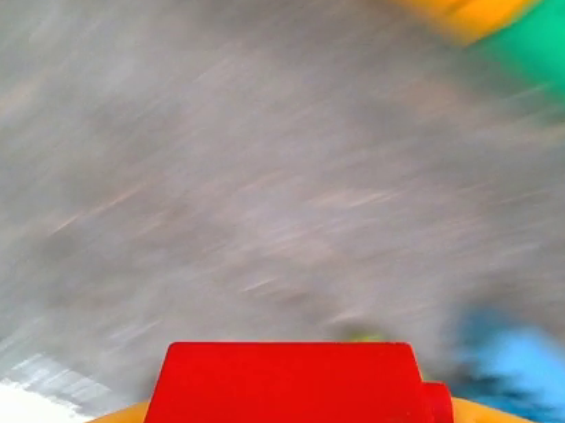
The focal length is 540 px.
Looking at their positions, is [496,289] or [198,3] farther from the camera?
[496,289]

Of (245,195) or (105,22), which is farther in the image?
(245,195)

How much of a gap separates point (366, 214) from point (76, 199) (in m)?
0.117

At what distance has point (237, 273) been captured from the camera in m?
0.223

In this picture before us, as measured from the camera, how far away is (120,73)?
201mm

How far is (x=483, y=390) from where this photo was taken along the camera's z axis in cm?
24.6

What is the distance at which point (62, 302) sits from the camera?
0.680ft

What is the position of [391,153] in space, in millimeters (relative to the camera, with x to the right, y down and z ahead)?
(47, -25, 232)

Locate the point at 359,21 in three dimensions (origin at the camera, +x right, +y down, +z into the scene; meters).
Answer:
(0.031, -0.077, 0.220)

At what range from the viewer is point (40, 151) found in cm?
19.8

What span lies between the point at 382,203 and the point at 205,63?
94 millimetres

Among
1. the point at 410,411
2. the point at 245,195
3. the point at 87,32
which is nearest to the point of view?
the point at 410,411

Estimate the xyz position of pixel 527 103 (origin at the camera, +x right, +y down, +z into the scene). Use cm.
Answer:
(11.2, -4.9, 24.5)

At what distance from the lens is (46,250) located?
0.667 ft

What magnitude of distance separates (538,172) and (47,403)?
0.236m

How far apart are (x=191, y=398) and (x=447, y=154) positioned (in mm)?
198

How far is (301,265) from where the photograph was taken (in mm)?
229

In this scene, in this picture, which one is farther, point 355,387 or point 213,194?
point 213,194

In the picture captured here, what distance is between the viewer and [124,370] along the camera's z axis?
217mm

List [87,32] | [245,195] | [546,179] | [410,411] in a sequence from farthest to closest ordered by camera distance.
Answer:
[546,179] > [245,195] > [87,32] > [410,411]

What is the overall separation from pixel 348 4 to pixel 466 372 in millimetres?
178

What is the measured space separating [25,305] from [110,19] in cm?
11.0

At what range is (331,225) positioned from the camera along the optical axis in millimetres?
230
